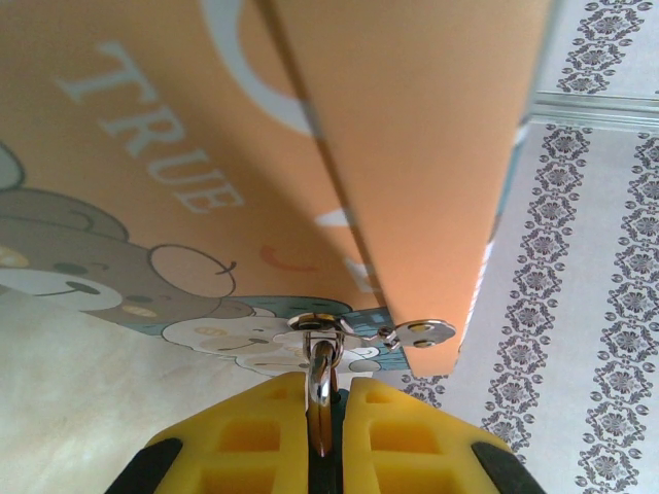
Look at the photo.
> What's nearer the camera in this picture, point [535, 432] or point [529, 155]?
Point [535, 432] is the nearer one.
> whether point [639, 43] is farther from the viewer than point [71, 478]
Yes
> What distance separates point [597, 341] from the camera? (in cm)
Point [597, 341] sits about 59.7 centimetres away.
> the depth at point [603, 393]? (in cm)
57.9 centimetres or so.
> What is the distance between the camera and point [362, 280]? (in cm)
Estimated at 6.7 centimetres.
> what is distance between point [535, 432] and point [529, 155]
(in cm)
I get 44.5 centimetres.
